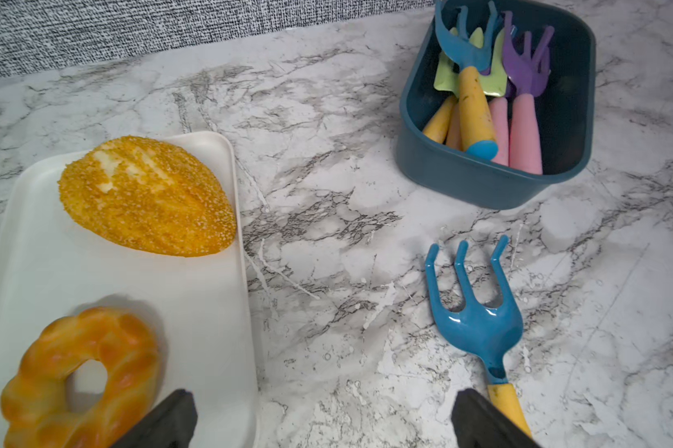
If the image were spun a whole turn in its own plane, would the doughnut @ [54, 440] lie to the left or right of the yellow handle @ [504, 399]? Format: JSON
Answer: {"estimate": "left"}
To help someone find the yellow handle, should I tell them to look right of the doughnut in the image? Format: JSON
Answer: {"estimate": "yes"}
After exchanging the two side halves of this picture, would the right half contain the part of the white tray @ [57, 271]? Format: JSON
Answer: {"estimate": "yes"}
